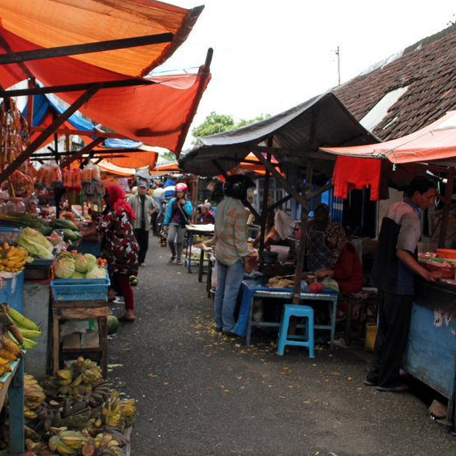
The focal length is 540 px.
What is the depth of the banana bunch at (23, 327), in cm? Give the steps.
Edges: (6, 303), (28, 349)
Actual size ≈ 37.8 cm
Size in the image = √((28 − 6)² + (349 − 303)²) = 51 px
Depth = focal length × actual size ÷ size in the image = 540 × 37.8 ÷ 51 = 400.2 cm
